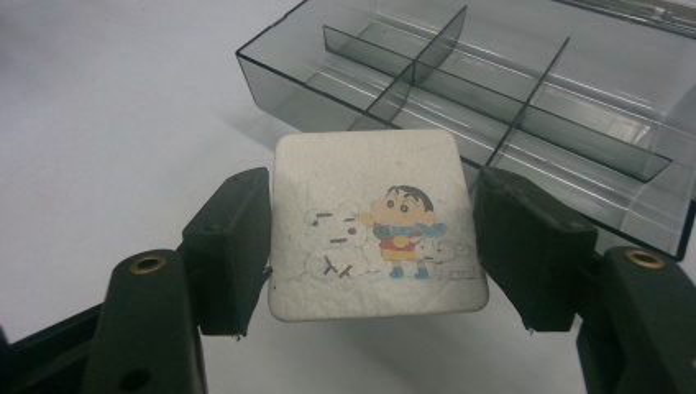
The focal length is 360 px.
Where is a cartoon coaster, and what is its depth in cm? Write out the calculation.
Pixel: (373, 242)
Opposite edges: (273, 228), (471, 219)
Size in pixels = sqrt((471 - 273)^2 + (228 - 219)^2) = 198 px
Physical size: about 5.0 cm
Depth = focal length * physical size / size in pixels = 360 * 5.0 / 198 = 9.1 cm
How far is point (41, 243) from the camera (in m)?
0.17
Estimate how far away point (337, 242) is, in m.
0.09
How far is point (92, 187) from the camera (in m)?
0.18
